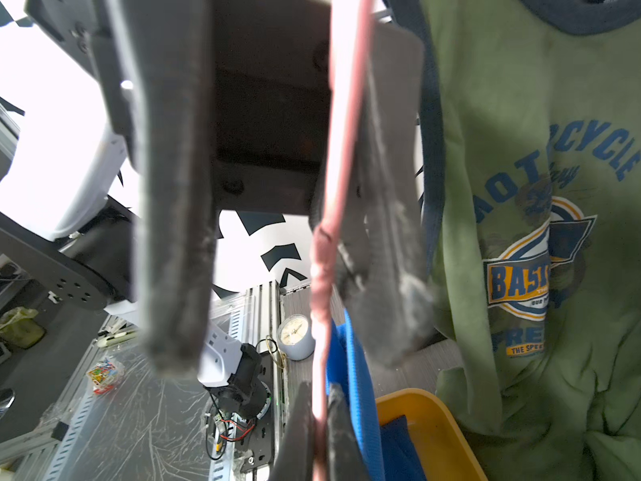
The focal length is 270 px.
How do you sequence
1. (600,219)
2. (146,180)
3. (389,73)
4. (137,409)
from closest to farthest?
(146,180), (389,73), (600,219), (137,409)

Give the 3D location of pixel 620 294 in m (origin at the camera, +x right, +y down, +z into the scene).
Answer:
(0.356, 0.059, 0.306)

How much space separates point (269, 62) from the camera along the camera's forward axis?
80mm

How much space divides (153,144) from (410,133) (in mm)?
57

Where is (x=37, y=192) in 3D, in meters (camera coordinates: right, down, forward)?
(-0.251, -0.040, 0.248)

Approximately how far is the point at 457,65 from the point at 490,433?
38.6cm

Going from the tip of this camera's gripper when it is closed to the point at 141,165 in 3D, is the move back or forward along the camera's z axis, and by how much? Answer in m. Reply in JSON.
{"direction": "back", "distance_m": 0.047}

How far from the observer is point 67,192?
0.243 meters

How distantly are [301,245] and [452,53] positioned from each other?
0.592 metres

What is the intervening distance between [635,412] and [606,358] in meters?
0.056

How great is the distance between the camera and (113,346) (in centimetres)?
78.8

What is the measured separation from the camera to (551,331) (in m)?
0.354

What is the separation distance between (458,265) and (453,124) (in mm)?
117

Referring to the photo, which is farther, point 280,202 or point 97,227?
point 97,227

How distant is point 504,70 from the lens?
0.614 ft

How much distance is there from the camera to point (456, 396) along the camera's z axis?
0.367 metres

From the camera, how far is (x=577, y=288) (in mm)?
331

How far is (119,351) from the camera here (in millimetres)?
766

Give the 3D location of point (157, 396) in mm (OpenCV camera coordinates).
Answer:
(-366, 328, 617)

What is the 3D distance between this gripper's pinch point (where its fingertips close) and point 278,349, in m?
0.541

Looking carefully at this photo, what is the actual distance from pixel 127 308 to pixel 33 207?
0.127m

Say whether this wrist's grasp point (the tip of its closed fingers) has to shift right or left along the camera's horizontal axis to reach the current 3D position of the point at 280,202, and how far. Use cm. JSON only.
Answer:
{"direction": "left", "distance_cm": 2.1}

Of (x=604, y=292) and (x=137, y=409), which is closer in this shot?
(x=604, y=292)

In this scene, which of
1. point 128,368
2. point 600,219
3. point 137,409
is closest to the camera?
point 600,219

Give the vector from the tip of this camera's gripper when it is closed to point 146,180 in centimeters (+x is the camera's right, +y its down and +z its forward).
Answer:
(-3.3, -6.1, -4.8)

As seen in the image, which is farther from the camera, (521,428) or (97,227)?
(521,428)

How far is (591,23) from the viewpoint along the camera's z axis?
18.5 centimetres
